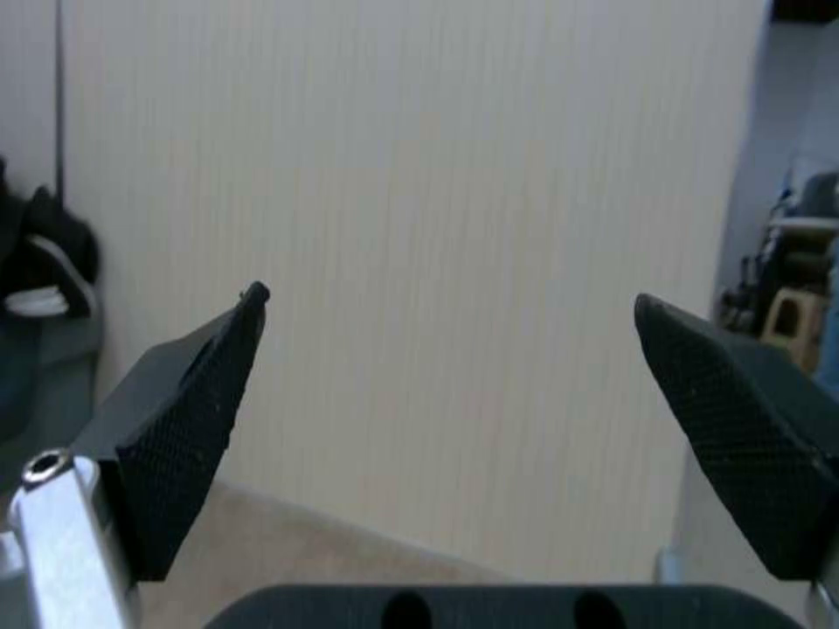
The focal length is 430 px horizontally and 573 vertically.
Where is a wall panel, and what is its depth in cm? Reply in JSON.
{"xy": [454, 219], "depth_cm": 74.9}
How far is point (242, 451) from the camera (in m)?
0.883
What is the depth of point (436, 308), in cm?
77.0
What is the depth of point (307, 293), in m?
0.818
